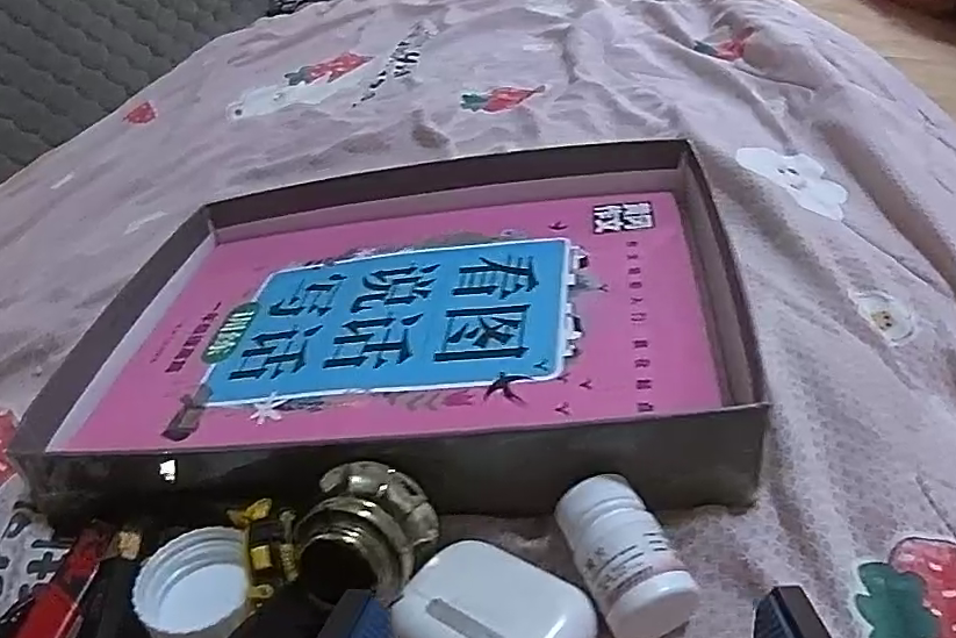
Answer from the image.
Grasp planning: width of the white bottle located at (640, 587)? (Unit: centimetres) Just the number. 2.6
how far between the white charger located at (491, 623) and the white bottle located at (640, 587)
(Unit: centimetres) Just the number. 4.3
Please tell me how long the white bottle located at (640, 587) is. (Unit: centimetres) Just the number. 5.1
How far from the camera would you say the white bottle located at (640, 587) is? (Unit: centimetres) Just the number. 18.8
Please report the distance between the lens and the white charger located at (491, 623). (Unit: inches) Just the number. 7.6
